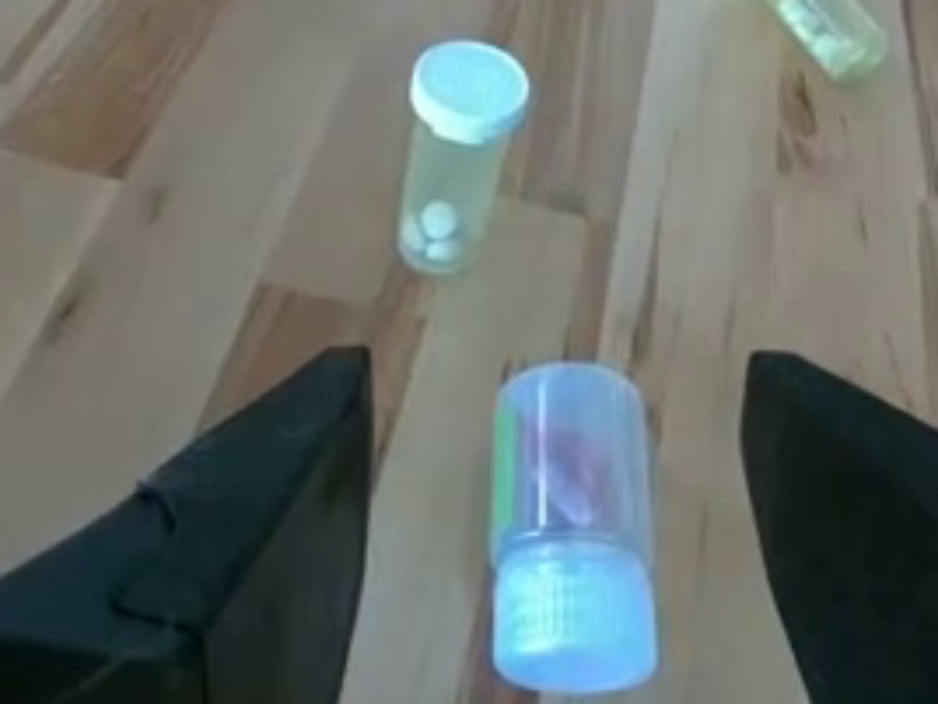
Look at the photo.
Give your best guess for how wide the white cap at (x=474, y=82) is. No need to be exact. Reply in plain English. The true width of the white cap at (x=474, y=82) is 3 centimetres.
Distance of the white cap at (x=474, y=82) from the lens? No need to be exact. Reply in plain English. The estimated depth of the white cap at (x=474, y=82) from the camera is 26 centimetres.
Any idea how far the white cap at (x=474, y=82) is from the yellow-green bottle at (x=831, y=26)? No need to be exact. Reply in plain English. The vector from the white cap at (x=474, y=82) to the yellow-green bottle at (x=831, y=26) has a length of 18 centimetres.
